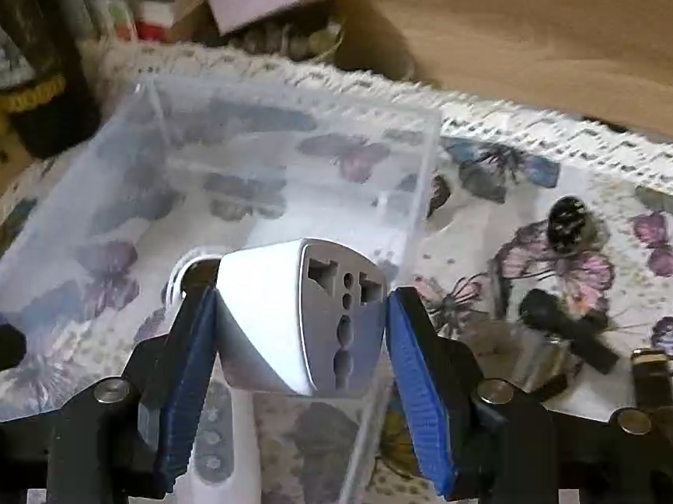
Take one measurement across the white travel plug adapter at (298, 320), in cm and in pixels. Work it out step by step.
Actual size ≈ 3.7 cm
Endpoints: (291, 394), (306, 238)
Size in pixels = √((306 - 291)² + (394 - 238)²) = 157 px
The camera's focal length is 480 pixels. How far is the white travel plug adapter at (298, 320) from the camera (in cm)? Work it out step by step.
Depth = focal length × actual size / size in pixels = 480 × 3.7 / 157 = 11.3 cm
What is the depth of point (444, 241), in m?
0.258
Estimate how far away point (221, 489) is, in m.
0.155
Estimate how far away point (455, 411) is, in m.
0.071
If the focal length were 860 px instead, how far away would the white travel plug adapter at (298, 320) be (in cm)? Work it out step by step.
Depth = focal length × actual size / size in pixels = 860 × 3.7 / 157 = 20.3 cm
